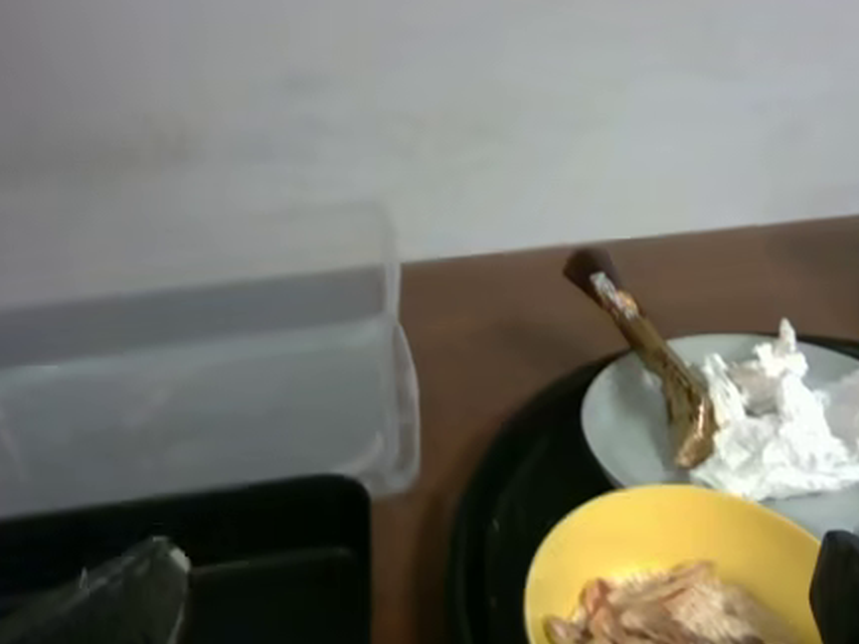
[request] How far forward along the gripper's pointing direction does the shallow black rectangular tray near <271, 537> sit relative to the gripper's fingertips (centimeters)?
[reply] 17 centimeters
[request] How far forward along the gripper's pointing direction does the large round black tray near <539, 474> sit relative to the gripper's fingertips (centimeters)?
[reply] 22 centimeters
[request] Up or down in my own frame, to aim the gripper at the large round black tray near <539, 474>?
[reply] Down
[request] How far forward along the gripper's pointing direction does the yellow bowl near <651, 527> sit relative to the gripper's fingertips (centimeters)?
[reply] 14 centimeters
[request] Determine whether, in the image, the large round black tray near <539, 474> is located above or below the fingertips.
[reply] Above
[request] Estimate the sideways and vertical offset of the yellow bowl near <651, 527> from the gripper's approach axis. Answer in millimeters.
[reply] Right 64 millimeters, then down 120 millimeters
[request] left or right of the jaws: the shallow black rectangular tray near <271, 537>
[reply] Left
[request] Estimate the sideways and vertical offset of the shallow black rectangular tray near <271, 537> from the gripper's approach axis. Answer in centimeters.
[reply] Left 11 centimeters, then down 15 centimeters
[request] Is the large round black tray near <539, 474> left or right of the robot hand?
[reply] Right
